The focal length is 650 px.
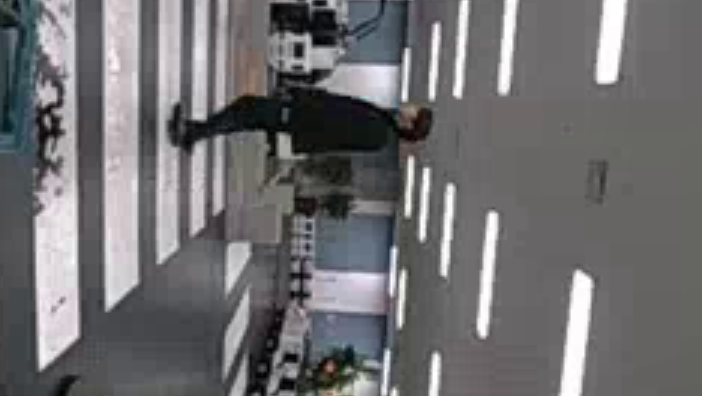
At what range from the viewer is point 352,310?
1311.7 cm

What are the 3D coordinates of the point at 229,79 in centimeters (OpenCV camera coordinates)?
(-118.7, -114.8, 624.2)

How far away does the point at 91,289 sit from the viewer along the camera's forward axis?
2.871 m

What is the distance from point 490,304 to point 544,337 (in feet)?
5.004

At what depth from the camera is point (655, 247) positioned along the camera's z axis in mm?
3382

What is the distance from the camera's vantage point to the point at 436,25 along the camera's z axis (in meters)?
9.989

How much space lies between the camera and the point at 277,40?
8663mm

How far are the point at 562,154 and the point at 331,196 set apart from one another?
8638 mm

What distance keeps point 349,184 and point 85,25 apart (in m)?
10.577

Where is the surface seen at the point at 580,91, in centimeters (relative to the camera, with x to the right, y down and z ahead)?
(147.6, -69.3, 448.0)

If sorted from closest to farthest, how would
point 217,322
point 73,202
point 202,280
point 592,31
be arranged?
point 73,202 → point 592,31 → point 202,280 → point 217,322

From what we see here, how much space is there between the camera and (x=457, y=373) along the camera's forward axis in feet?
24.516

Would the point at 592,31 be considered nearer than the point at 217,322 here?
Yes

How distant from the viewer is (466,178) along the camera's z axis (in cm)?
773.9

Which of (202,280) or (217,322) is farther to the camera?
(217,322)

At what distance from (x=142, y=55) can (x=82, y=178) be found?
40.74 inches

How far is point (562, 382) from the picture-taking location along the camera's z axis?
4440mm

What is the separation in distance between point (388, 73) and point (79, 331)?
1078.0cm

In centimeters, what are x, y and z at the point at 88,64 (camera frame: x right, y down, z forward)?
(-113.5, -57.9, 270.5)

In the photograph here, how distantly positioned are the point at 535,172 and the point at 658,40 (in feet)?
6.271

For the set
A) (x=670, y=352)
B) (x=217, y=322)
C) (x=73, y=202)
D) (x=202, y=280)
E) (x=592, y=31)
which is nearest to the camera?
(x=73, y=202)

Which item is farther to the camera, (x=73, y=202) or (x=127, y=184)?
(x=127, y=184)

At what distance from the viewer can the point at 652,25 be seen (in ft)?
11.691
